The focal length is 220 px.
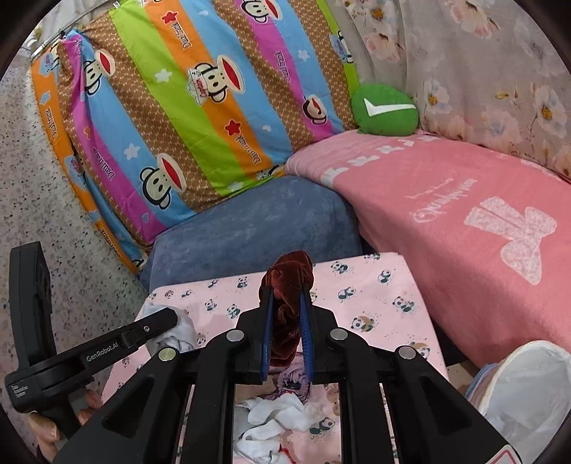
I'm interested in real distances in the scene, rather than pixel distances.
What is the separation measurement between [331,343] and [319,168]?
2.547 feet

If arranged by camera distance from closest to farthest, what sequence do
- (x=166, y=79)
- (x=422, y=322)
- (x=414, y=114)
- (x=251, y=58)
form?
(x=422, y=322), (x=166, y=79), (x=251, y=58), (x=414, y=114)

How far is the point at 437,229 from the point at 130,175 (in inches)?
38.62

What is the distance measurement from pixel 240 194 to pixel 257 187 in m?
0.080

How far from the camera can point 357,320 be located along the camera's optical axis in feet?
1.063

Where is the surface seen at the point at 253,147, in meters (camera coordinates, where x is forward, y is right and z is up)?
(0.864, -0.141, 0.390)

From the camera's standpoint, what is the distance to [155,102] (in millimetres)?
587

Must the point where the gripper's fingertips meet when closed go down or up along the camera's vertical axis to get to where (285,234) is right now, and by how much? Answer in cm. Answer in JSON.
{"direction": "up", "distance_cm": 5.4}

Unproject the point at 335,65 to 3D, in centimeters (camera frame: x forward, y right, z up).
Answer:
(80.6, 23.7, 85.1)

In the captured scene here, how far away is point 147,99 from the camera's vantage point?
0.564m

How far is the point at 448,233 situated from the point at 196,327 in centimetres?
53.4

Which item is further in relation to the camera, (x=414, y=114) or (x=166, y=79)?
(x=414, y=114)

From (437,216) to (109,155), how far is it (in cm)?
104.2

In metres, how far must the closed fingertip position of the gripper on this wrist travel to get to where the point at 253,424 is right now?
0.194

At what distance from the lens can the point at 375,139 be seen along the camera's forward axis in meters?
0.868

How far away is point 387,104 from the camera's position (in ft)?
2.809

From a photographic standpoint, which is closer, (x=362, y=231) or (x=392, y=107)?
(x=362, y=231)

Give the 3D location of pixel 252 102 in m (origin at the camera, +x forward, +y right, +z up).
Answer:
(0.755, -0.138, 0.549)

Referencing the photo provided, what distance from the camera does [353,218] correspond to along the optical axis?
2.376 ft

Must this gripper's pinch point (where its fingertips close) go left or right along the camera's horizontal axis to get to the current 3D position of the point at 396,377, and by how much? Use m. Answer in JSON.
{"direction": "right", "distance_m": 0.038}

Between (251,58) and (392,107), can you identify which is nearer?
(251,58)

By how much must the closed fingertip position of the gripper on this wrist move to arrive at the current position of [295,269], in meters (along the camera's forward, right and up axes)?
(-0.002, 0.004, 0.020)

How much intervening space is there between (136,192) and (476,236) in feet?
3.461

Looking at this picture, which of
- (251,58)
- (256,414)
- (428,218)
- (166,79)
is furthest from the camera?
(251,58)

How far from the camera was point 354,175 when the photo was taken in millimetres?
639

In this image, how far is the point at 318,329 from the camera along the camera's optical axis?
8.6cm

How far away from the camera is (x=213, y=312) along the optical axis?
16.85 inches
